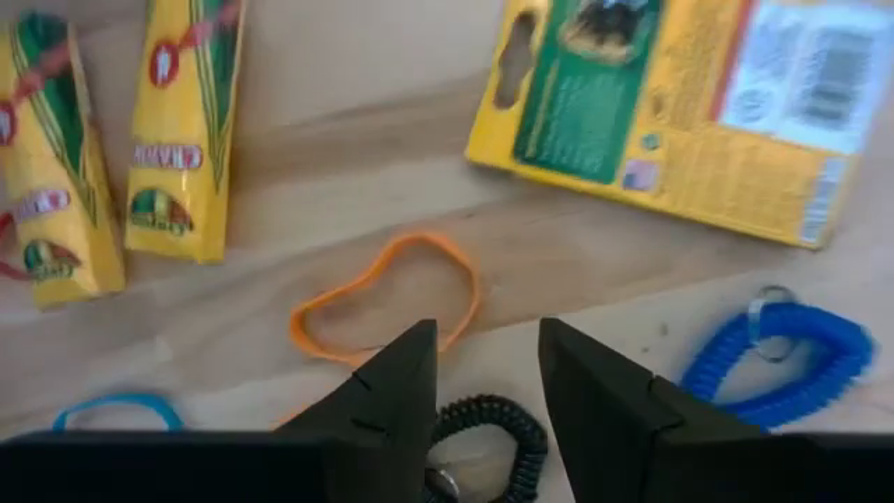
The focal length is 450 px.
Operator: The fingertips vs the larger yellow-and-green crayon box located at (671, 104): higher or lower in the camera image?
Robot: Lower.
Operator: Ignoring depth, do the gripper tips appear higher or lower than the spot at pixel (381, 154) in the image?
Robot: Lower.
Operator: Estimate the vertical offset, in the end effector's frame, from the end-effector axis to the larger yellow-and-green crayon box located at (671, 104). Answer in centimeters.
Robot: Up: 5.2 centimetres.
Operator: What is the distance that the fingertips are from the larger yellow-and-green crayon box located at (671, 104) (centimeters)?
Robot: 8.8 centimetres.
